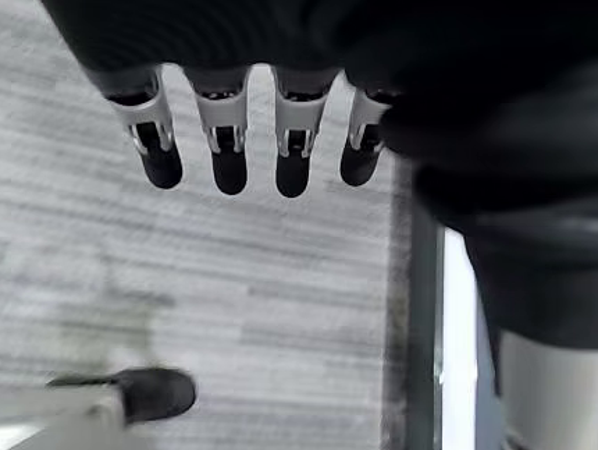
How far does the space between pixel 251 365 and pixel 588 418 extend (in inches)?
22.62

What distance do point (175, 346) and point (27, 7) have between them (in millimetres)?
509

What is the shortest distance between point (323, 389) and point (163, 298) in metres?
0.269

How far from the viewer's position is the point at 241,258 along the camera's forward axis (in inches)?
25.12

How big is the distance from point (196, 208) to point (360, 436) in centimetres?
42.1

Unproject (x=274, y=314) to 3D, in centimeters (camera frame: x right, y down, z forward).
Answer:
(-3.5, 13.3, 63.2)

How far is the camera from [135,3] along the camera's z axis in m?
0.074

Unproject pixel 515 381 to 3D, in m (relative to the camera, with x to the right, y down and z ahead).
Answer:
(0.033, 0.024, 0.065)

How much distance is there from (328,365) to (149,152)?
0.545 metres

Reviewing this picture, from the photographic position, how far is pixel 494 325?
0.215 feet

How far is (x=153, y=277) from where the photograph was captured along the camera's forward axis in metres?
0.588

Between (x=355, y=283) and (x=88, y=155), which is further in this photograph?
(x=355, y=283)

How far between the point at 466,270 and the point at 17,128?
62.4 centimetres

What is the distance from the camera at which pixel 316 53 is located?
0.281ft

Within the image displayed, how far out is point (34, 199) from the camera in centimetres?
56.8

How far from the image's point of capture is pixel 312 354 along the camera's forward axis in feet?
2.080

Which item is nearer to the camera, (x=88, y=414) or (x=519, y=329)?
(x=519, y=329)

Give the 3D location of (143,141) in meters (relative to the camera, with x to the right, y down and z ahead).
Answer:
(-0.053, -0.028, 0.153)

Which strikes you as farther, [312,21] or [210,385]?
[210,385]

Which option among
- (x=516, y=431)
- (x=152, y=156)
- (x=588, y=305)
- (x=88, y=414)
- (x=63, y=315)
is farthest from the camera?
(x=63, y=315)

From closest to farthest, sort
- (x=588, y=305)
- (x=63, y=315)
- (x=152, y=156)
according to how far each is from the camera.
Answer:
(x=588, y=305) → (x=152, y=156) → (x=63, y=315)

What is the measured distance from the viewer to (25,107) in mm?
597

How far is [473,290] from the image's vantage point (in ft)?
1.914
